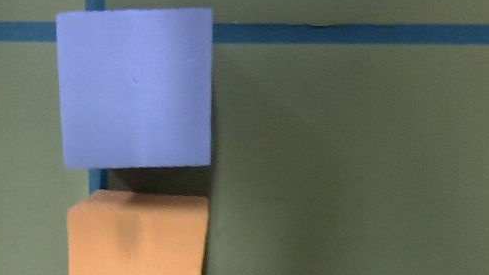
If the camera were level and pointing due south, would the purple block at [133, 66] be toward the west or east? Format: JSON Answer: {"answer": "east"}
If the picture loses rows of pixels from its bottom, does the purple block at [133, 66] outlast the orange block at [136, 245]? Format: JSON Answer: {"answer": "yes"}
